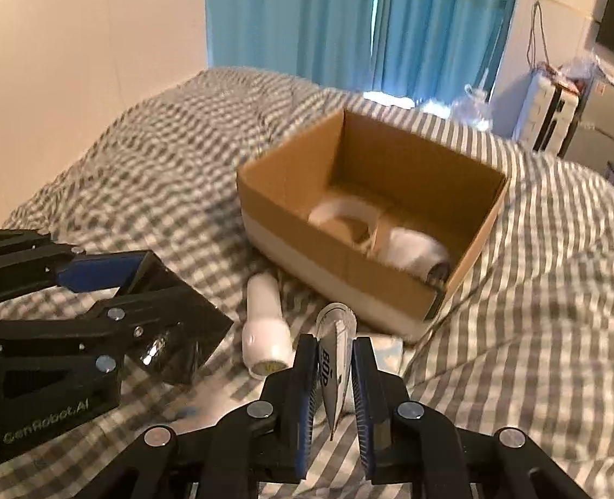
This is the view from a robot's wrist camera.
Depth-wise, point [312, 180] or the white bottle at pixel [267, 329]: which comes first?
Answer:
The white bottle at pixel [267, 329].
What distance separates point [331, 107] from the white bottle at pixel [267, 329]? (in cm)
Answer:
Around 48.5cm.
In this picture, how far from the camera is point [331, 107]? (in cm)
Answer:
Around 60.8cm.
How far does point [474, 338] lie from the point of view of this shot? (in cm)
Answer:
Around 27.8cm.
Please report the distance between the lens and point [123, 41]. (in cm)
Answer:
Around 61.8cm.
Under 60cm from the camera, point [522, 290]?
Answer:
Yes.
